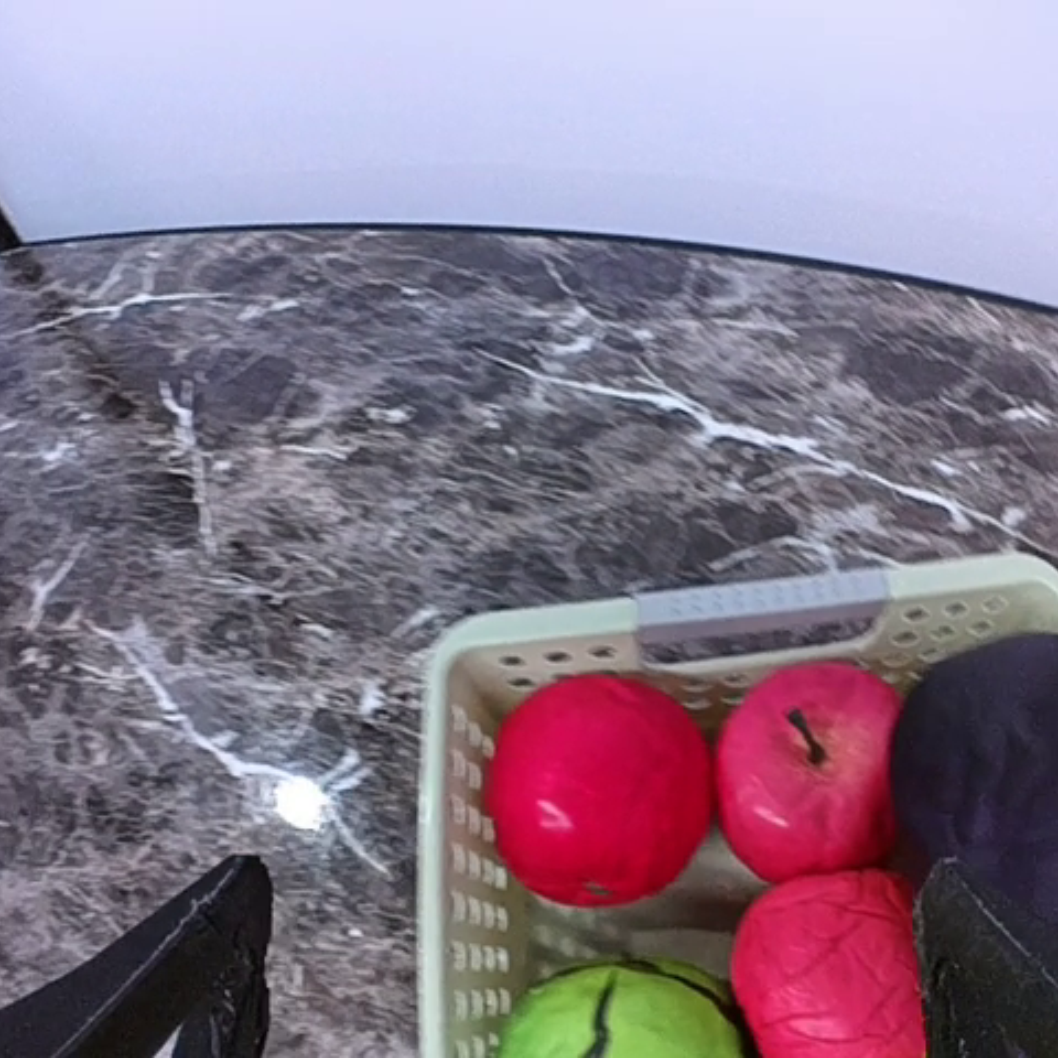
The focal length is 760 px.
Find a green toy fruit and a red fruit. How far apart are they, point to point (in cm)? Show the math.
Green toy fruit: at (629, 1008), depth: about 17.2 cm
Red fruit: at (600, 792), depth: about 20.8 cm
Gap in the image plane: about 5.2 cm
Depth gap = 20.8 - 17.2 = 3.6 cm
Straight-line distance = sqrt(gap in the image plane^2 + depth gap^2) = sqrt(5.2^2 + 3.6^2) = 6.3 cm
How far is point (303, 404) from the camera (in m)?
0.416
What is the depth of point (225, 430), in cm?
41.4
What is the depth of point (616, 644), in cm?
23.2
